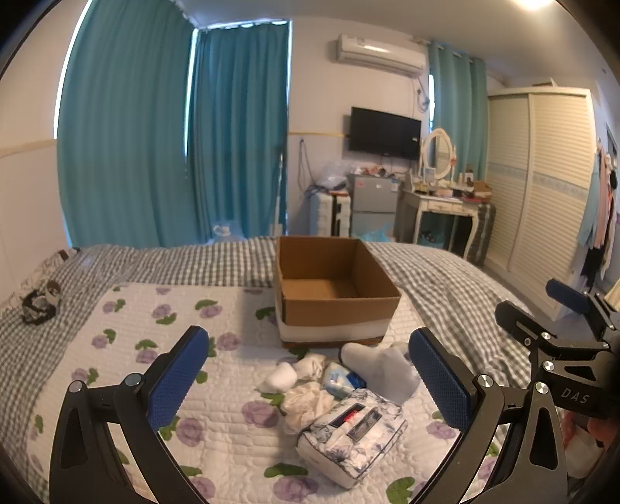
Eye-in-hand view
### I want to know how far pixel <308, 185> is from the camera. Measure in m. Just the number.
2.1

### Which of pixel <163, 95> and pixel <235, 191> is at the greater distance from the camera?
pixel <235, 191>

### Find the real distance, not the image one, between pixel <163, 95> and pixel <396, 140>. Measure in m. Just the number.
2.0

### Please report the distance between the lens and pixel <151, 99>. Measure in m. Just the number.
1.1

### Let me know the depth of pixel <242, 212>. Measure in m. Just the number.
2.2

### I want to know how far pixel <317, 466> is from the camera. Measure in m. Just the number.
0.2

